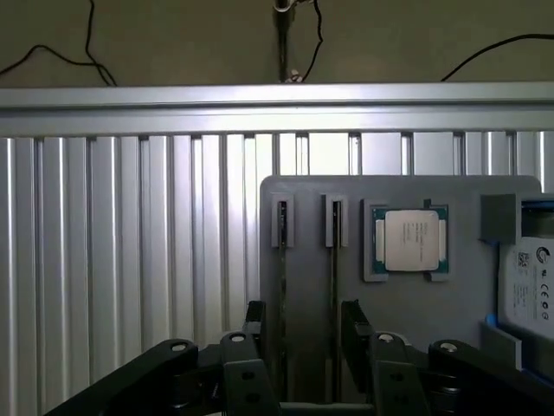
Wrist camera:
depth difference (the spot at (26, 59) farther than the square silver processor at (412, 241)): 0.926 metres
depth reading for the grey parts holder at (398, 190): 0.248 metres
viewer distance to the spot at (252, 62): 1.136 metres
